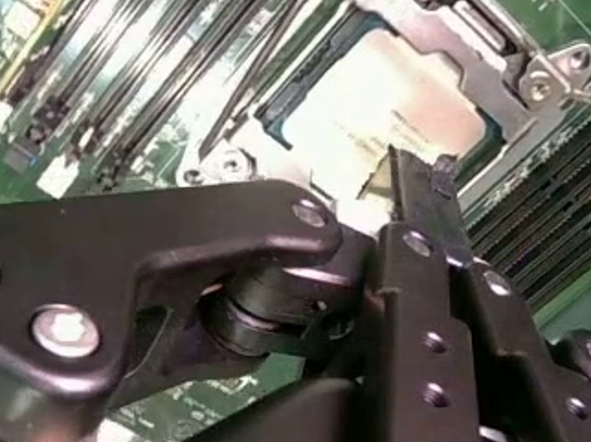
whats closer to the camera the spot at (85, 211) or the spot at (419, 98)
spot at (85, 211)
Determine the distance from the spot at (329, 439) to the spot at (85, 211). I need it in inches. Leave out the unit.
1.6
In this picture, how far from the camera is the spot at (10, 314)? I need it in inches. Leave out the unit.
2.8
Checking: how far is the spot at (437, 389) from my camera right now? I need it in inches. Leave out the unit.
3.3
How far back from the lens is the spot at (278, 46)? I need it in inches. Leave out the unit.
7.3
From this vantage point, how far off is the spot at (329, 439)? I need it in inches. Leave out the unit.
3.1
Find the distance between the spot at (175, 57) and the camera. I need it in inches. Leave out the unit.
7.4
